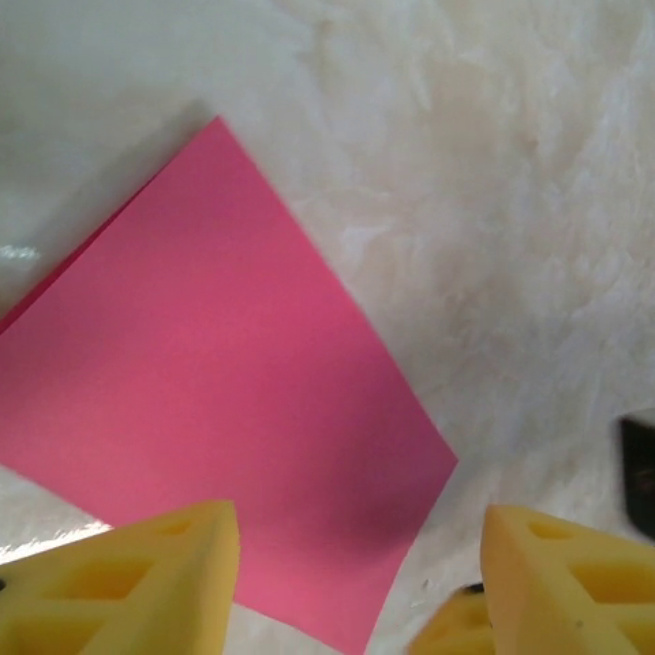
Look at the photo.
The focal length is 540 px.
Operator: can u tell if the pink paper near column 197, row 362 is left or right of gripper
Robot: Left, I think.
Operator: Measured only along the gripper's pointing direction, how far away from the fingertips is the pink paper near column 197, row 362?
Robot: Estimated 2.5 in.
